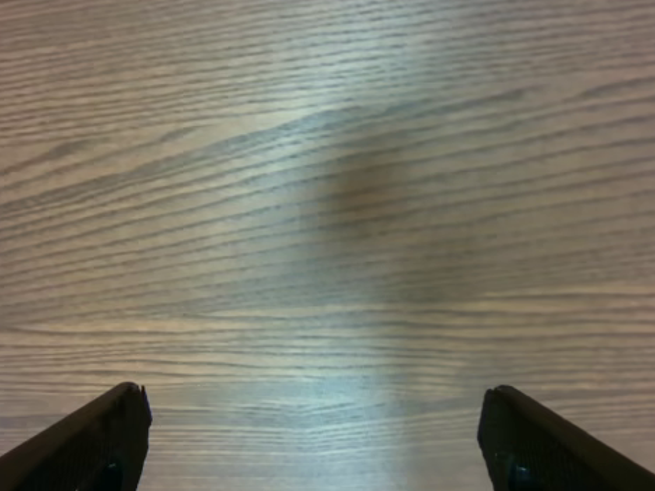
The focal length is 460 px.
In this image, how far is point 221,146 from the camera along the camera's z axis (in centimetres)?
26.9

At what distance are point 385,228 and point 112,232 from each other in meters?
0.174

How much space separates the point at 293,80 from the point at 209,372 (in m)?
0.200

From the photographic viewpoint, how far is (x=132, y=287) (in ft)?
0.977

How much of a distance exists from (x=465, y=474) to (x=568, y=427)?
0.932ft

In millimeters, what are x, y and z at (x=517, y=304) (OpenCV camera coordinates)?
(117, 36, 283)

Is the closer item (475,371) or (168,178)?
(168,178)

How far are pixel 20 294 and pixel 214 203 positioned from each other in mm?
157

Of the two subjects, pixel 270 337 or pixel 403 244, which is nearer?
pixel 403 244

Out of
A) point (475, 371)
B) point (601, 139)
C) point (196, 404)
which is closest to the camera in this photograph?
point (601, 139)

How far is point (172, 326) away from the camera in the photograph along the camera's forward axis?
0.303 m

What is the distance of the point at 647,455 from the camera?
0.305 meters

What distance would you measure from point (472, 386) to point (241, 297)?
162mm

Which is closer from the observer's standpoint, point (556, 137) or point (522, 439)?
point (522, 439)

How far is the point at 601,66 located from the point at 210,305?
0.875ft

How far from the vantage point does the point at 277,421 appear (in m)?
0.318

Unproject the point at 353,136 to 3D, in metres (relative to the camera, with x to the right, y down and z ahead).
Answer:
(0.015, -0.063, 0.263)

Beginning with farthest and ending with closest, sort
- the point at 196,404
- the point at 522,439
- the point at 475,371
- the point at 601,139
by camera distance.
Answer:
the point at 196,404 → the point at 475,371 → the point at 601,139 → the point at 522,439

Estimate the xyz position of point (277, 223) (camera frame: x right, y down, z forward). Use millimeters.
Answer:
(-31, -14, 280)

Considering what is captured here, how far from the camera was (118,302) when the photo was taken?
0.302 metres

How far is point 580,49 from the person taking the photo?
24.3cm

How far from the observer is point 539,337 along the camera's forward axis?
288 millimetres

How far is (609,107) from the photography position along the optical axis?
25.0cm
